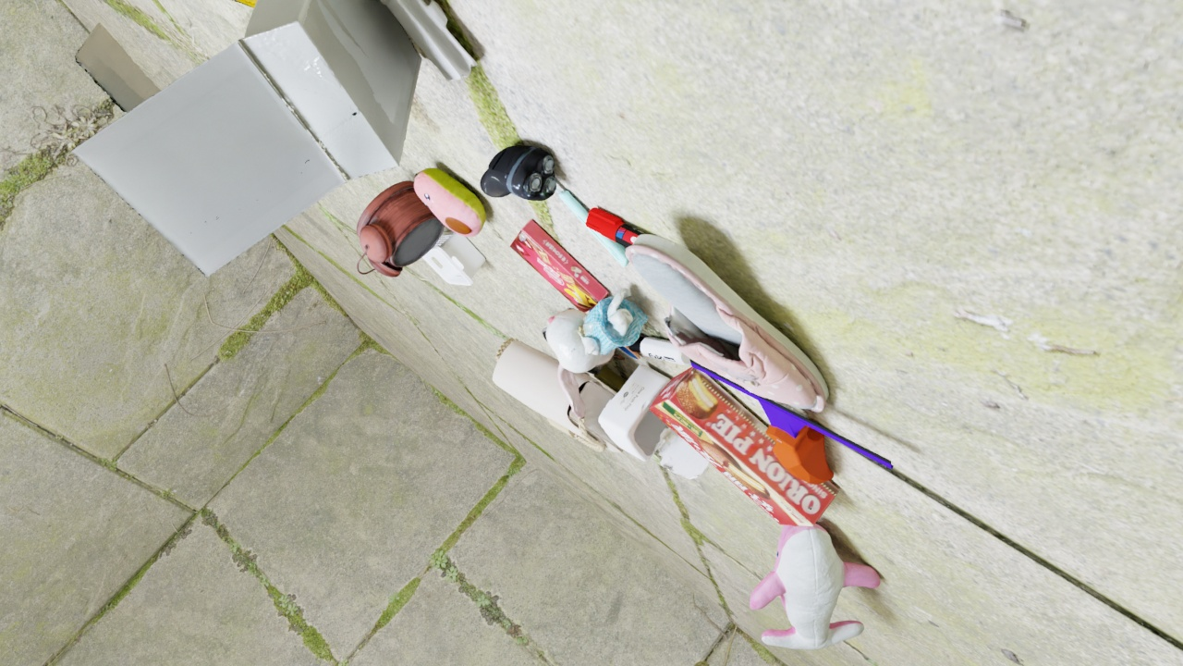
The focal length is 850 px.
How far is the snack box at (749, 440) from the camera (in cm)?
107.0
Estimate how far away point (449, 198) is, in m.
1.097
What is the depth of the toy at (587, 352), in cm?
103.6
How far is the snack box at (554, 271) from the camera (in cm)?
107.7
